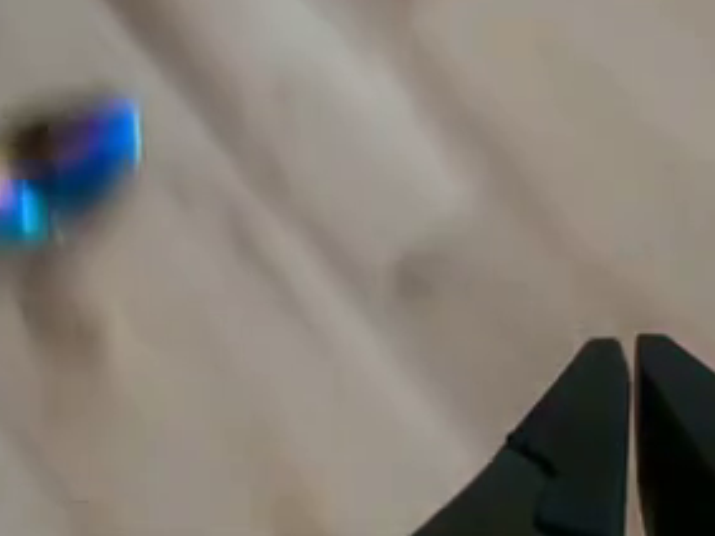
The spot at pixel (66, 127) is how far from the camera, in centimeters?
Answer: 25.1
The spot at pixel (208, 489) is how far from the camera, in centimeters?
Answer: 22.7
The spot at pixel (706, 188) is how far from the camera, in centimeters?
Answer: 18.5
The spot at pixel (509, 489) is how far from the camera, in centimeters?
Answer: 6.5
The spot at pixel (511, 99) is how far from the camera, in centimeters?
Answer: 20.7
